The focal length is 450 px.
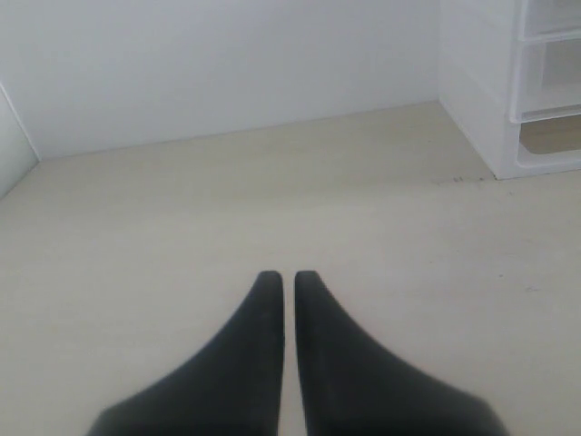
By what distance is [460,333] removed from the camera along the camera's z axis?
26.8cm

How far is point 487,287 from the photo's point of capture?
0.962 ft

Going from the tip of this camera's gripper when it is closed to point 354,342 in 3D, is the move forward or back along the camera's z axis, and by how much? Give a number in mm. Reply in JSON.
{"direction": "back", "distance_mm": 42}

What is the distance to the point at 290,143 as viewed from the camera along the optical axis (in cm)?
52.2

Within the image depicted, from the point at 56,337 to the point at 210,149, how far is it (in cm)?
28.3

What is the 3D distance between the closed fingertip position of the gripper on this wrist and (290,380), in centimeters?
16.3

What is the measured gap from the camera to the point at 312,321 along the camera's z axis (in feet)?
0.286

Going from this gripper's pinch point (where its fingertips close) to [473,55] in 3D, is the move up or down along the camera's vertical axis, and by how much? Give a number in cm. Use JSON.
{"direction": "up", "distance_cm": 16.1}

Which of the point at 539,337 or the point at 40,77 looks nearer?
the point at 539,337

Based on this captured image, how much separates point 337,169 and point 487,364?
245mm

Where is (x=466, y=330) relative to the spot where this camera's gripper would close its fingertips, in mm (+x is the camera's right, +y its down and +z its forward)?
(104, 47, 150)

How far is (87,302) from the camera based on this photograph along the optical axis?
1.149 feet

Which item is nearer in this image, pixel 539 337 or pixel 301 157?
pixel 539 337

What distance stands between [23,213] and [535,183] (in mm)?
516

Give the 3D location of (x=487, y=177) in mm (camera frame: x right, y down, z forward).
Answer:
(176, -18, 399)

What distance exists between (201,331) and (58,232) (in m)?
0.233

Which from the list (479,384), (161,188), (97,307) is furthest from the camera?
(161,188)

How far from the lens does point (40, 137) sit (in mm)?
589

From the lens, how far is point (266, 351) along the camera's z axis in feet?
0.250

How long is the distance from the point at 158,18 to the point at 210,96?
0.102 m

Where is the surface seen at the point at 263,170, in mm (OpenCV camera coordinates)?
(-27, -30, 479)

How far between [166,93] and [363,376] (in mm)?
532

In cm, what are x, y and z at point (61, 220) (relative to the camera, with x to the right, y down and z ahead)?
(-23.7, 2.3, 46.9)

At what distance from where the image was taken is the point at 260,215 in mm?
406

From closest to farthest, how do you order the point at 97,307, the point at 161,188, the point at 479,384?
the point at 479,384, the point at 97,307, the point at 161,188

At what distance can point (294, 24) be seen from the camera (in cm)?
49.9

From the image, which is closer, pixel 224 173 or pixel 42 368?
pixel 42 368
